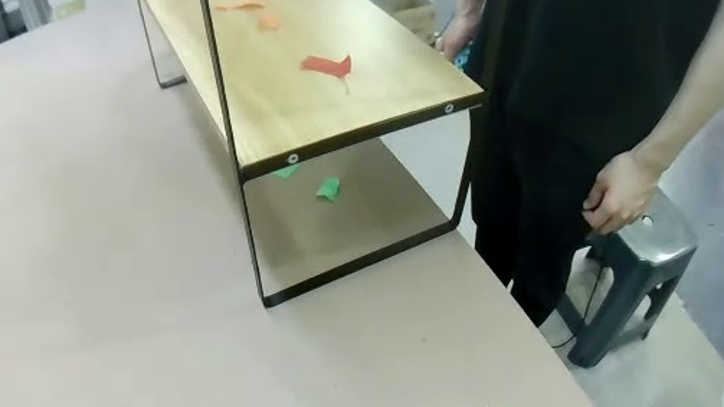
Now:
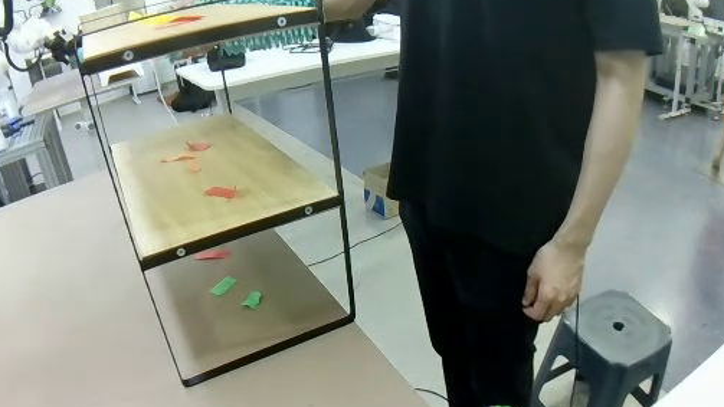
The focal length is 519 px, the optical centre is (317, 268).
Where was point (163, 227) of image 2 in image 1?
[260, 118]
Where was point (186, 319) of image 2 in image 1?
[249, 210]
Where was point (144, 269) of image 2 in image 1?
[242, 182]
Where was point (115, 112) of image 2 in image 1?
out of view
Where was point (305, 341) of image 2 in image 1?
[404, 251]
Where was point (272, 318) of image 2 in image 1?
[359, 218]
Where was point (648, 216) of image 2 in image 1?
hidden
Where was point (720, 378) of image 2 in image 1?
out of view
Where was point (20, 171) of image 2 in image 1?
out of view
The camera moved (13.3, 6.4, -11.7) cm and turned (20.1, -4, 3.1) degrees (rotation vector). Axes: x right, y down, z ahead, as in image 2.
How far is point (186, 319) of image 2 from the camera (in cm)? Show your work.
Match in image 1: (249, 210)
Lens distortion: small
With the camera's turn undone = (249, 210) rotated by (-20.1, 4, -3.1) degrees = (287, 397)
Shift in x = 287 − 186 = 101 px
Pixels from centre = 287 − 317 = -30 px
Depth = (focal length × move right − pixels from centre × move ahead) ÷ shift = (519 × 13.3 − (-30) × (-11.7)) ÷ 101 = (6902.7 − 351) ÷ 101 = 6551.7 ÷ 101 = 64.9 cm
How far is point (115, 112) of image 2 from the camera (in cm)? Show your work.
Match in image 1: out of view, so can't triangulate
Estimated depth ≈ 497.9 cm
